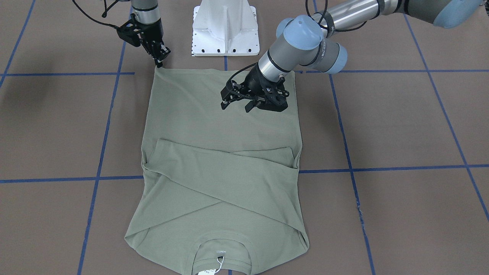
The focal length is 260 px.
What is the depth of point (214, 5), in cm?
91.2
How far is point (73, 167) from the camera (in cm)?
81.8
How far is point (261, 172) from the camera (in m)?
0.829
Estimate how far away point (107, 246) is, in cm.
73.2
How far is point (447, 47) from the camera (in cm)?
111.3
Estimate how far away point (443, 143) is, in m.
0.918
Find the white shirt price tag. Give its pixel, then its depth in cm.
(209, 271), 71.5 cm
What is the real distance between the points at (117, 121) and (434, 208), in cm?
105.7
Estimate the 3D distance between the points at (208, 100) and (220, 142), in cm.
17.1
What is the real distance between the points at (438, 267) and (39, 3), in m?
1.724
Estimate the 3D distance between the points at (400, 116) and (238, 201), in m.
0.667
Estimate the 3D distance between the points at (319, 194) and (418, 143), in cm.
41.5
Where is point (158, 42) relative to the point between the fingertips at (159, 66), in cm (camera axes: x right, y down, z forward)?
3.4, -4.5, -11.1
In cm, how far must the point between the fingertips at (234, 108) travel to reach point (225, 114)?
13.2
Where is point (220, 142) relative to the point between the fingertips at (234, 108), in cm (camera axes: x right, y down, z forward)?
-4.9, 10.4, 8.6
